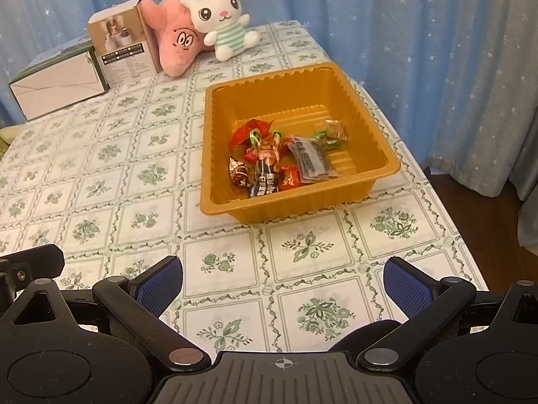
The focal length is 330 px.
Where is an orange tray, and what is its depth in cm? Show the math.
Location: (378, 135)
Opposite edges: (201, 161), (378, 125)
Size in pixels = √((378 - 201)² + (161 - 125)²) = 181 px
Real size ≈ 21.6 cm
Depth = focal length · real size / size in pixels = 330 · 21.6 / 181 = 39.4 cm
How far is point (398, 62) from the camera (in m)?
0.95
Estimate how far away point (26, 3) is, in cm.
81.4
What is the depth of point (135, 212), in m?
0.43
